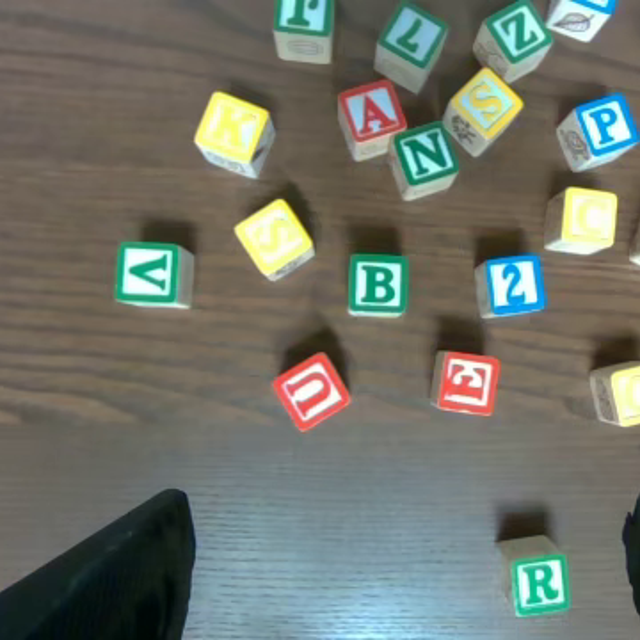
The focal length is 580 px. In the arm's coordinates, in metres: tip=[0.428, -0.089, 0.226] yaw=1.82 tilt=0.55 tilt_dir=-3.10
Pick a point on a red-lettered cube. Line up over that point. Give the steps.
Red-lettered cube: at (313, 392)
Going straight down, the gripper lands at: (351, 415)
Offset right in the image ≈ -0.020 m
Offset up in the image ≈ 0.014 m
Image right, in the arm's axes = (cos(yaw), sin(yaw)) = (cos(1.82), sin(1.82)) = (-0.247, 0.969)
Image up, in the arm's axes = (-sin(yaw), cos(yaw)) = (-0.969, -0.247)
Move = offset right × image right + offset up × image up = -0.020 × (-0.247, 0.969) + 0.014 × (-0.969, -0.247) = (-0.009, -0.023) m
Target = tip + move = (0.428, -0.089) + (-0.009, -0.023) = (0.419, -0.112) m
Length of the move = √((-0.009)² + (-0.023)²) = 0.025 m
Lined up to begin with (within 0.02 m)? 0.025 ≥ 0.02, so no
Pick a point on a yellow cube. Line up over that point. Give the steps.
Yellow cube: at (272, 237)
Going straight down, the gripper lands at: (351, 415)
Offset right in the image ≈ -0.043 m
Offset up in the image ≈ 0.092 m
Image right, in the arm's axes = (cos(yaw), sin(yaw)) = (cos(1.82), sin(1.82)) = (-0.247, 0.969)
Image up, in the arm's axes = (-sin(yaw), cos(yaw)) = (-0.969, -0.247)
Move = offset right × image right + offset up × image up = -0.043 × (-0.247, 0.969) + 0.092 × (-0.969, -0.247) = (-0.079, -0.064) m
Target = tip + move = (0.428, -0.089) + (-0.079, -0.064) = (0.349, -0.153) m
Length of the move = √((-0.079)² + (-0.064)²) = 0.102 m
Lined up to begin with (within 0.02 m)? 0.102 ≥ 0.02, so no
